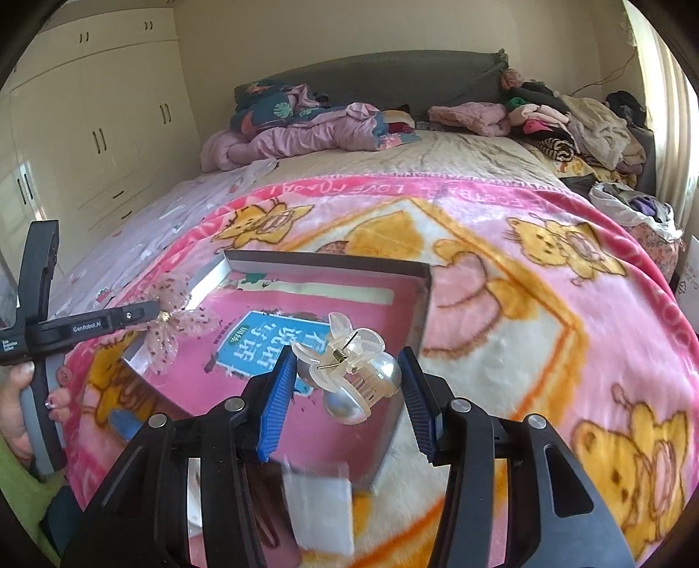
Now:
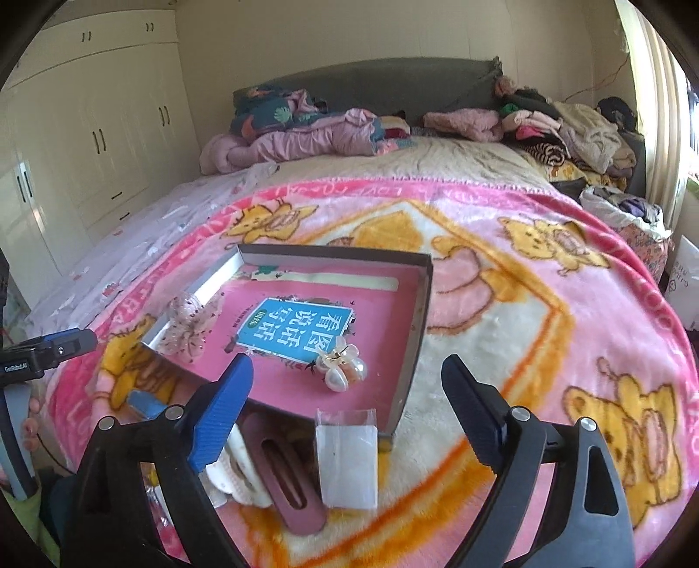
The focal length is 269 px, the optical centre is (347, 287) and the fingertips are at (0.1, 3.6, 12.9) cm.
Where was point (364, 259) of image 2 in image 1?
[356, 268]
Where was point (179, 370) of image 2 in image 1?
[155, 390]
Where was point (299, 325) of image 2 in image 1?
[281, 345]
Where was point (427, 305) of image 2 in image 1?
[424, 323]
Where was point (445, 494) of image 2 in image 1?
[429, 544]
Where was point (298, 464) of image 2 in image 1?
[270, 502]
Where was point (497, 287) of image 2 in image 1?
[505, 301]
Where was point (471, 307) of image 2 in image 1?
[474, 325]
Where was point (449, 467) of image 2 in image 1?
[435, 516]
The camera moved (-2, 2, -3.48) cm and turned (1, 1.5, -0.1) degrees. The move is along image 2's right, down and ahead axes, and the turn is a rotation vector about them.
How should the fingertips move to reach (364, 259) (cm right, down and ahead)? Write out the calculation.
In image 1: (356, 268)
Lens distortion: small
Without the rotation = (356, 268) rotated by (-1, -1.5, 0.1) degrees = (349, 273)
Disparity in x = 349 - 364 = -15 px
Pixels from centre = 349 - 347 = 2 px
Depth = (focal length × move right - pixels from centre × move ahead) / disparity = (269 × (-2) - 2 × (-3.48)) / (-15) = (-538 - (-6.96)) / (-15) = -531.04 / (-15) = 35.4 cm
Right of the camera = (x - centre x) × depth / focal length = (364 - 347) × 35.4 / 269 = 2.2 cm
Down from the camera = (y - centre y) × depth / focal length = (259 - 287) × 35.4 / 269 = -3.7 cm
From the fingertips = (right, down, depth) - fingertips = (2.2, -3.7, 35.4) - (0.1, 3.6, 12.9) = (2.1, -7.3, 22.5) cm
Between the fingers? no
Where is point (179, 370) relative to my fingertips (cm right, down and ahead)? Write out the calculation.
In image 1: (155, 390)
Lens distortion: too large to triangulate
Estimated depth ≈ 22.8 cm
Right of the camera ≈ -17.3 cm
Down from the camera ≈ 8.5 cm
From the fingertips = (right, down, depth) - fingertips = (-17.3, 8.5, 22.8) - (0.1, 3.6, 12.9) = (-17.4, 4.9, 9.9) cm
Between the fingers? no
